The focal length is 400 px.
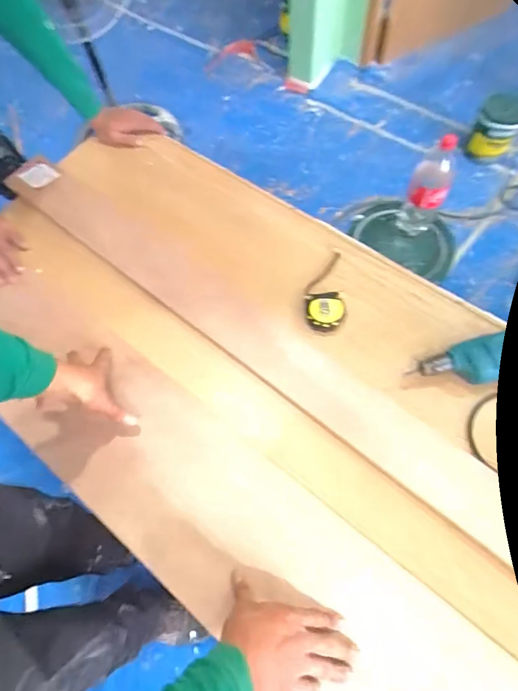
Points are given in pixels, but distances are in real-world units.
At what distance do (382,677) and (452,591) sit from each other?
146 millimetres

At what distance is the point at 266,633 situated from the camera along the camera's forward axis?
0.44 meters

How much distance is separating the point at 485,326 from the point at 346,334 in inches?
9.50

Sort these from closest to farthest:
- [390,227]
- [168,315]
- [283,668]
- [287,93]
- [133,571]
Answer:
[283,668], [168,315], [133,571], [390,227], [287,93]

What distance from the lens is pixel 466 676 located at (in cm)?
49.4

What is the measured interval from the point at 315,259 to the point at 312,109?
1546mm

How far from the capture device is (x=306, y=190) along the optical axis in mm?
1739

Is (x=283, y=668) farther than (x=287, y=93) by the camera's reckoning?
No

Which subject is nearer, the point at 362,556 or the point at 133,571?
the point at 362,556

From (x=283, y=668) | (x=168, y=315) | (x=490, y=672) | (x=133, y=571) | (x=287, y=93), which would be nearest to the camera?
(x=283, y=668)

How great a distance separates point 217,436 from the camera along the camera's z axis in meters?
0.66

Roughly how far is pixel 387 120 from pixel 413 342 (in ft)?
5.21

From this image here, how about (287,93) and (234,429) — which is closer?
(234,429)

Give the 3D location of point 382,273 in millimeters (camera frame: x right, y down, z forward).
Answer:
(239, -140, 766)

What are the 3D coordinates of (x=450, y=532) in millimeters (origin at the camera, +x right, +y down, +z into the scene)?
(278, 272, 577)

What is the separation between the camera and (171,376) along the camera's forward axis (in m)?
0.70

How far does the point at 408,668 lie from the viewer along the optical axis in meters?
0.50

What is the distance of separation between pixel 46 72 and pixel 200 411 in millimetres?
744

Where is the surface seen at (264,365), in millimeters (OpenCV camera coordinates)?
(10, 35, 699)

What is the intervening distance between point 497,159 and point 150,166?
145.8 cm

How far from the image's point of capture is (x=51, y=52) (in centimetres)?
79.1

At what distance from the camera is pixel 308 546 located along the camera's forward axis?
0.58 meters

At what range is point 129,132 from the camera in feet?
3.06
